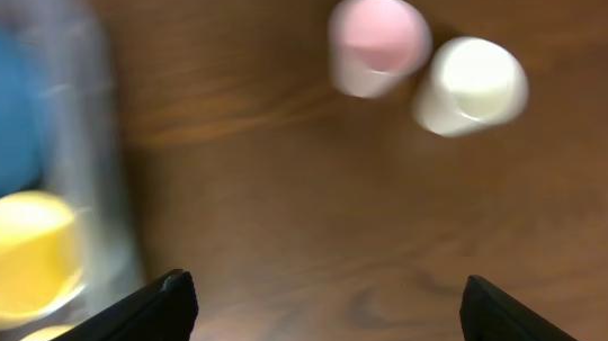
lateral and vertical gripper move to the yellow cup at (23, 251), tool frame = 19.6 cm to the left / 7.5 cm down
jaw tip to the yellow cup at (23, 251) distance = 24.1 cm
